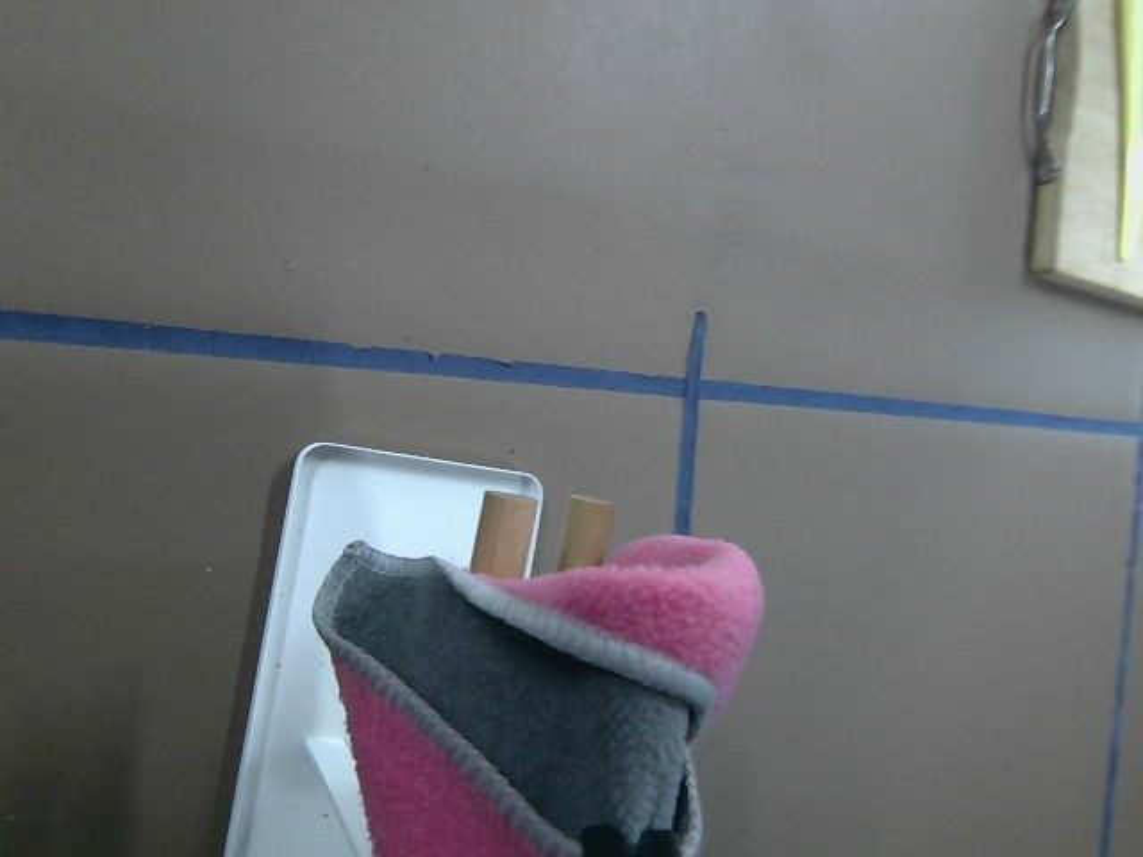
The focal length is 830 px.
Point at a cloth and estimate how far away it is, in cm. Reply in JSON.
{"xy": [525, 715], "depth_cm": 16.6}
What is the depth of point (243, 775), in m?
0.322
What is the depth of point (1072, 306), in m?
0.551
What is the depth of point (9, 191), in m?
0.281
